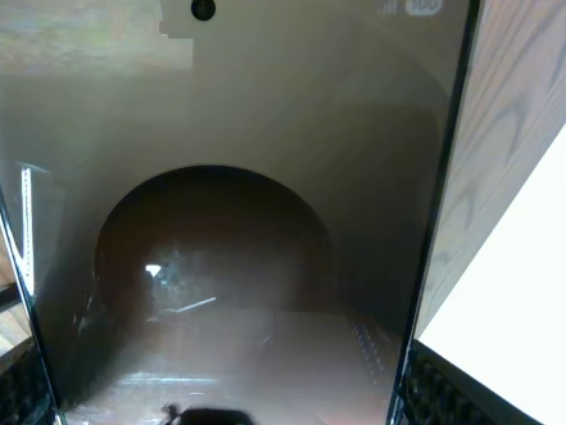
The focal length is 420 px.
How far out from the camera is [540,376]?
0.61 m

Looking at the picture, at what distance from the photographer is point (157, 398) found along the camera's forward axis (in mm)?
89

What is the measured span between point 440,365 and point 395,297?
1.5 cm

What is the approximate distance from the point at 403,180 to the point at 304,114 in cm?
2.2

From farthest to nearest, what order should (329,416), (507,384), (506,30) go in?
1. (507,384)
2. (506,30)
3. (329,416)

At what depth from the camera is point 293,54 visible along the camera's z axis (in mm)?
69

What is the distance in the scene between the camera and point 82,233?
7.6cm

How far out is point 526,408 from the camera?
667mm

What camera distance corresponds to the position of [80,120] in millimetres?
69

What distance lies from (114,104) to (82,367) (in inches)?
2.21

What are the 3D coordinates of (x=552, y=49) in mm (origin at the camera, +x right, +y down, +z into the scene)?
(195, -119, 327)

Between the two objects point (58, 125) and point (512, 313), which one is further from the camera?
point (512, 313)

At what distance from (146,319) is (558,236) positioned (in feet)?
1.77

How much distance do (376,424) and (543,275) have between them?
54.0 cm

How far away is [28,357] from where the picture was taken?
7.5 centimetres

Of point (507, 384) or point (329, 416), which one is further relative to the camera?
point (507, 384)

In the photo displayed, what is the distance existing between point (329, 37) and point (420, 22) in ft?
0.05

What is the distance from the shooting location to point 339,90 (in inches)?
2.84

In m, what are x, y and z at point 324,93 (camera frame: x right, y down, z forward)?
(0.007, -0.020, 0.072)

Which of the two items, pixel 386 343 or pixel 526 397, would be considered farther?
pixel 526 397

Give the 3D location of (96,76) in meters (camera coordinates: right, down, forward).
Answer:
(-0.031, -0.023, 0.067)

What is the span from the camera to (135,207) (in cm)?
7.5

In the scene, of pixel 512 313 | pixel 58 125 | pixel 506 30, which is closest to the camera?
pixel 58 125
